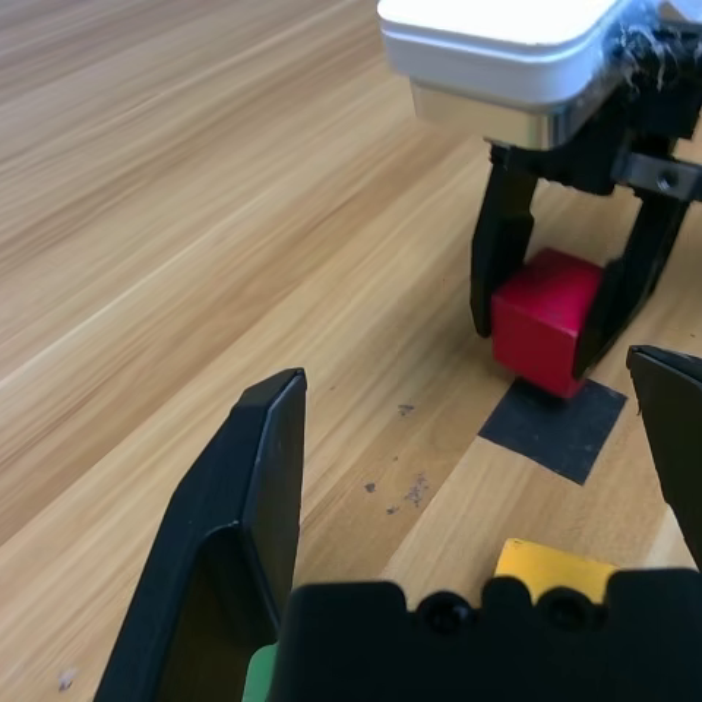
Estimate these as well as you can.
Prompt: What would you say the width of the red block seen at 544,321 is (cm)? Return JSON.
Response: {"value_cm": 3.8}

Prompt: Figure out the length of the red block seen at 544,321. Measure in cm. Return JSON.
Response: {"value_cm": 5.7}

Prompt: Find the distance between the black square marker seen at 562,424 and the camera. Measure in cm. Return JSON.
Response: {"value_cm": 25.7}

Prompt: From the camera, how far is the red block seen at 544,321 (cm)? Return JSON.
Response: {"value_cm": 22.7}

